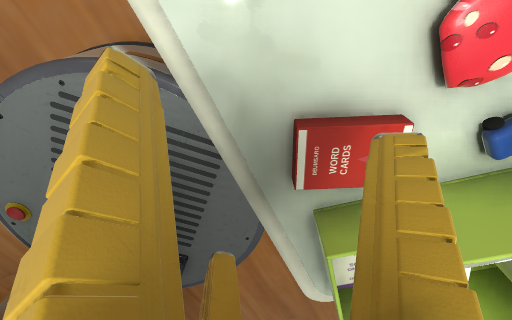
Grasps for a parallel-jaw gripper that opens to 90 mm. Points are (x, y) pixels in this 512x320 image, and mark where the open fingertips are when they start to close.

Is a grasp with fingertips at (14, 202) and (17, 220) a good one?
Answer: Yes

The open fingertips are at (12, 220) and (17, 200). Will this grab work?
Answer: Yes

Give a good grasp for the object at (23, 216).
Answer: [[10, 221], [25, 201]]

